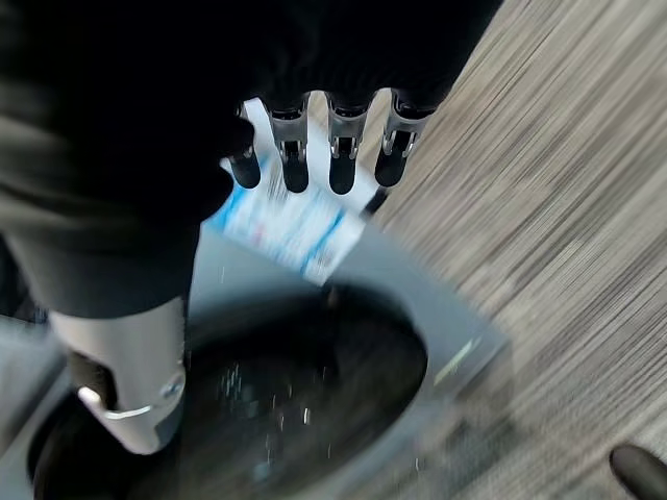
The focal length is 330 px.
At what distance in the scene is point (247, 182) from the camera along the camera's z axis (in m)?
0.19

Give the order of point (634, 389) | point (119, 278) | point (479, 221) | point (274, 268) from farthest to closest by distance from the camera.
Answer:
1. point (479, 221)
2. point (634, 389)
3. point (274, 268)
4. point (119, 278)

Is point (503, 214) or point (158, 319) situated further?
point (503, 214)

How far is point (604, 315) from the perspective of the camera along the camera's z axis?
0.57m

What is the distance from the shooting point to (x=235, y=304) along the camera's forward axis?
0.953ft

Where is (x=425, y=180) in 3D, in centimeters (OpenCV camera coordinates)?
(23.2, -18.0, 70.2)

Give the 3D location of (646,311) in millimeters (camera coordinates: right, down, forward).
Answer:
(545, 77, 540)

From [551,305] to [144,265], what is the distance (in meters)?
0.74

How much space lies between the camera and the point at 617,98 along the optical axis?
599 millimetres

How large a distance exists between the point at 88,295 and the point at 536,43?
854mm

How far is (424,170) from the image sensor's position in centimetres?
69.8

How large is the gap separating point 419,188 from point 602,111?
0.35 meters

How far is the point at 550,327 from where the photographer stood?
61.7 cm

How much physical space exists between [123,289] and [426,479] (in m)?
0.78

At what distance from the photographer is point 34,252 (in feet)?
0.19

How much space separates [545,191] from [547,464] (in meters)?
0.49

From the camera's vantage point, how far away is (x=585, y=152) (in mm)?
619

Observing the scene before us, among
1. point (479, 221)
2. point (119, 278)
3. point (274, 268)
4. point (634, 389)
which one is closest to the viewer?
point (119, 278)

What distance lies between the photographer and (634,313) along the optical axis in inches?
21.66

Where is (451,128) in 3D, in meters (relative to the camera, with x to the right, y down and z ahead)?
(0.274, -0.278, 0.672)

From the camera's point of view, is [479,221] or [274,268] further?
[479,221]

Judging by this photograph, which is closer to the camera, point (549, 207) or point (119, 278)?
point (119, 278)

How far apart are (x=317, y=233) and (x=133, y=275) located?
9.17 inches
